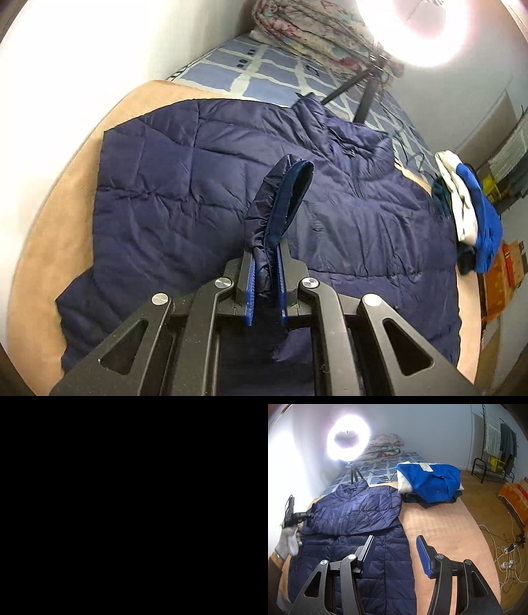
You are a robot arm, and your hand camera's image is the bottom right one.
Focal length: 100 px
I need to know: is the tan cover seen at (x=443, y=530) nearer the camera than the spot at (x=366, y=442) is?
Yes.
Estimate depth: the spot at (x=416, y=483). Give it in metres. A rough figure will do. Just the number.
0.39
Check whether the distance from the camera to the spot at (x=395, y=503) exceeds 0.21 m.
Yes.
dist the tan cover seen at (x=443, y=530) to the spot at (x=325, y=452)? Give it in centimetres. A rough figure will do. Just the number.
114
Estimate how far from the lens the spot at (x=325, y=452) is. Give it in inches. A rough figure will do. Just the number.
26
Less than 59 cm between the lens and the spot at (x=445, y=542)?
Yes.
